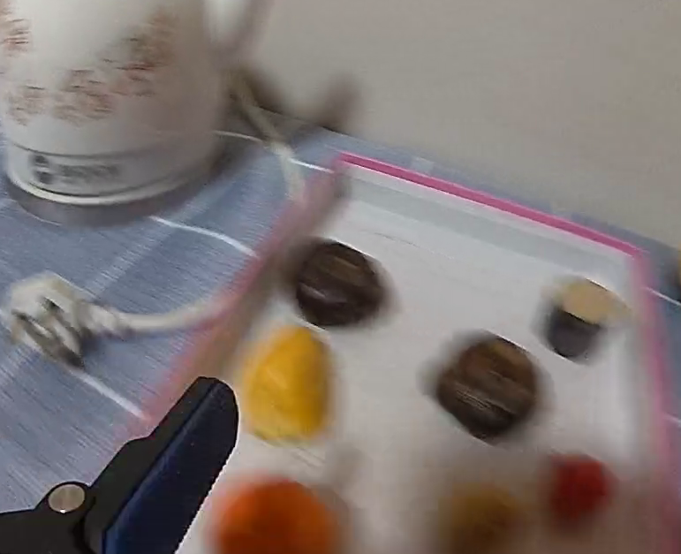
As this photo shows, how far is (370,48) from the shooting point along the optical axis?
1.210ft

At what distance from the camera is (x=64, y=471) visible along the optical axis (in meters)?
0.18

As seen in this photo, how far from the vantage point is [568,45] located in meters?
0.31

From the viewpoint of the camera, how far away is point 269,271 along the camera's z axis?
0.860 ft

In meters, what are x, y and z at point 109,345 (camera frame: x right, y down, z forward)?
(-0.105, 0.032, 0.229)

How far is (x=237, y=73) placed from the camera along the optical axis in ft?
1.39

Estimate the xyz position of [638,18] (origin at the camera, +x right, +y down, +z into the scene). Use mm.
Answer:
(186, -166, 283)

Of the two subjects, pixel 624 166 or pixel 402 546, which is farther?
pixel 624 166

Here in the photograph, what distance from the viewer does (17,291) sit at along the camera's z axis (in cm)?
21.0

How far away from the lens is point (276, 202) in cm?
32.2

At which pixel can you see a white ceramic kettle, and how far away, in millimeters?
(108,66), 236 millimeters

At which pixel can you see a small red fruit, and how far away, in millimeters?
(577, 483), 180 millimeters

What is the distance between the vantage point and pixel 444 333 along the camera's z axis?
10.33 inches

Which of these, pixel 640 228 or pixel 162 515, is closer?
pixel 162 515

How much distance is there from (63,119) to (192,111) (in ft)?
0.25

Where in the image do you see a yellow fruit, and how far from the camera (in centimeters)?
(287,382), 20.0 centimeters

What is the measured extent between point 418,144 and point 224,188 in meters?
0.15

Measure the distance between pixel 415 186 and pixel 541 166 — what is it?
0.378 ft

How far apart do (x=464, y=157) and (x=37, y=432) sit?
33.1 centimetres

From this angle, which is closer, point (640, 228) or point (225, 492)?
point (225, 492)
